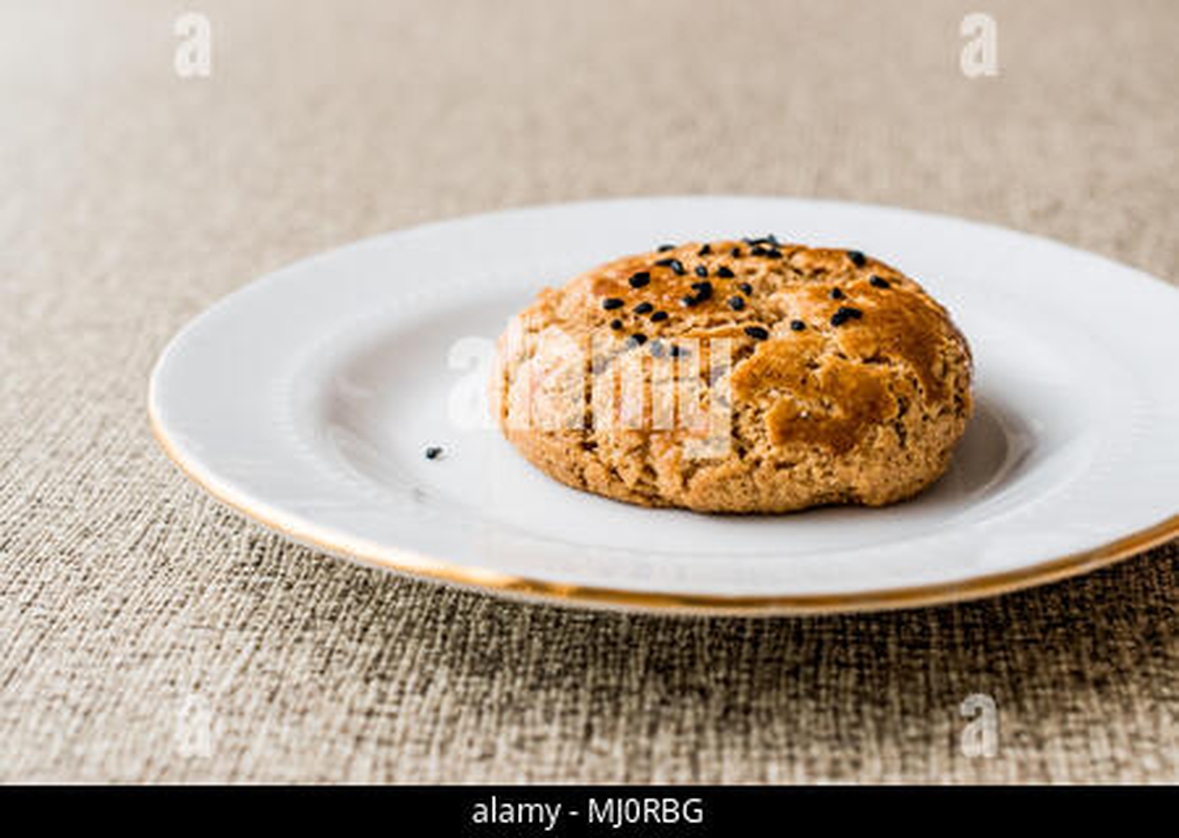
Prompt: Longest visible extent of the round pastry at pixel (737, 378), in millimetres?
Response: close to 83mm

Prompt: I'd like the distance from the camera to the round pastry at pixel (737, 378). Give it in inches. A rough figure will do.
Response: Somewhere near 14in.

